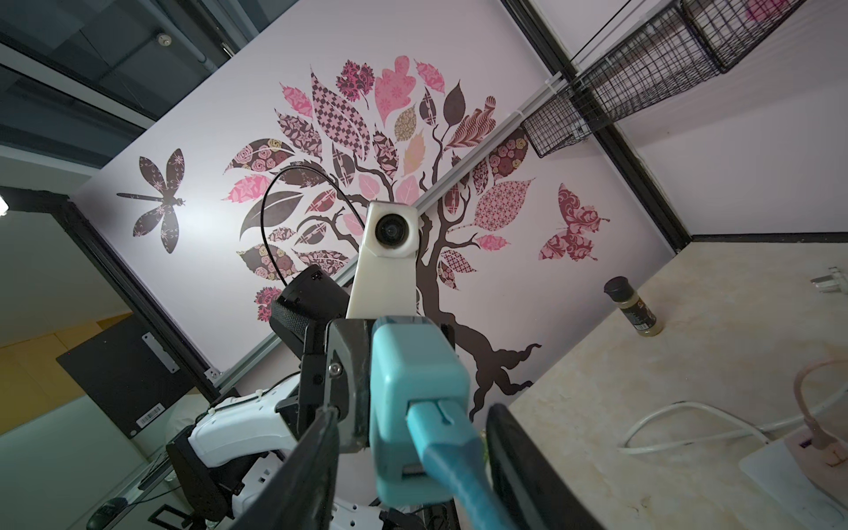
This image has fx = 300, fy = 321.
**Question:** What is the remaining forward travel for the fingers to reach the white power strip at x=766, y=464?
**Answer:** Roughly 11.3 cm ahead of the tips.

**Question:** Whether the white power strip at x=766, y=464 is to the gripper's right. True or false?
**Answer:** true

